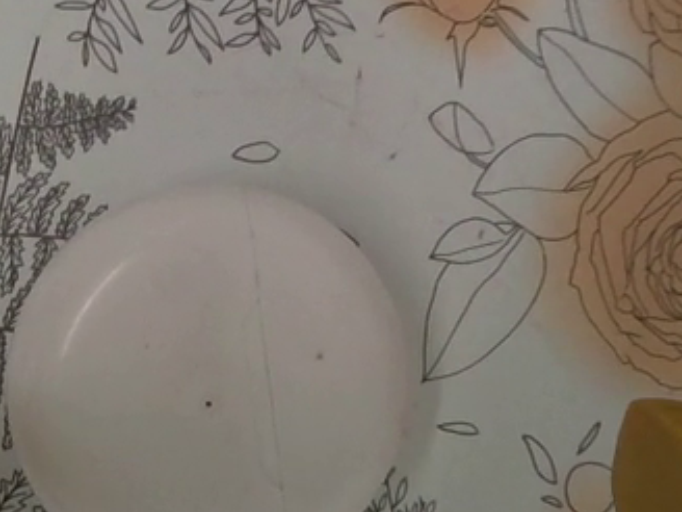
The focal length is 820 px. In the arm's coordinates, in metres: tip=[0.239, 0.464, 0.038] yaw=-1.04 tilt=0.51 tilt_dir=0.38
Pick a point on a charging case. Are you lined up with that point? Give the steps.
Charging case: pixel (217, 375)
Spot straight below the gripper: (273, 405)
Error right in the picture ≈ -0.008 m
Error up in the picture ≈ 0.005 m
Picture right, in the arm's axes = (cos(yaw), sin(yaw)) = (cos(-1.04), sin(-1.04)) = (0.506, -0.862)
Picture up, in the arm's axes = (-sin(yaw), cos(yaw)) = (0.862, 0.506)
Move = error right · picture right + error up · picture up = -0.008 · (0.506, -0.862) + 0.005 · (0.862, 0.506) = (0.000, 0.009) m
Goal = tip + move = (0.239, 0.464) + (0.000, 0.009) = (0.239, 0.473) m
Distance to move = √(0.000² + 0.009²) = 0.009 m
Lined up (within 0.02 m)? 0.009 < 0.02, so yes
